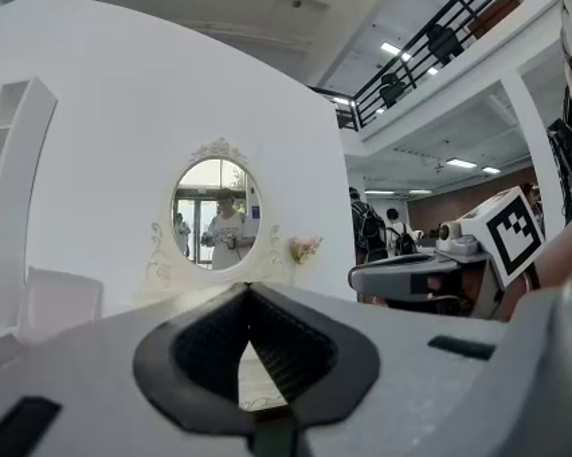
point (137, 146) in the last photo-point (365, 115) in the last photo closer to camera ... Point (137, 146) in the last photo
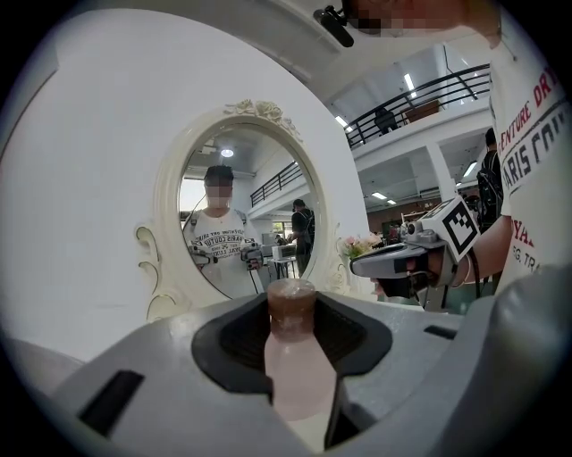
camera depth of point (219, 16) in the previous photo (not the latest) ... 287.3 cm
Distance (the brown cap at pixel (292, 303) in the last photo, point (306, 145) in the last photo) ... 57.7 cm
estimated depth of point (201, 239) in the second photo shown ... 27.6 cm
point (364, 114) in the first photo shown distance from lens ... 408.5 cm
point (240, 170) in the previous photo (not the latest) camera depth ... 105.6 cm
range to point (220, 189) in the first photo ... 101.1 cm
